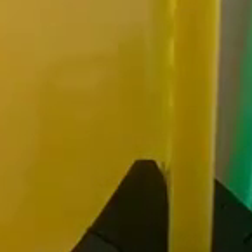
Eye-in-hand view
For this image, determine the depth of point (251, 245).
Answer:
I'd say 7.1 cm.
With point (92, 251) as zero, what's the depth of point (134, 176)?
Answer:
Close to 2.6 cm.
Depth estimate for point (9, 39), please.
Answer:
Its depth is about 15.9 cm.
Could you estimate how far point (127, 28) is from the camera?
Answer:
Depth: 15.6 cm.
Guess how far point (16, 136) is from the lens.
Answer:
Somewhere near 16.2 cm.
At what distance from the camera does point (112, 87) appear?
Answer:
Point (112, 87) sits about 15.8 cm away.
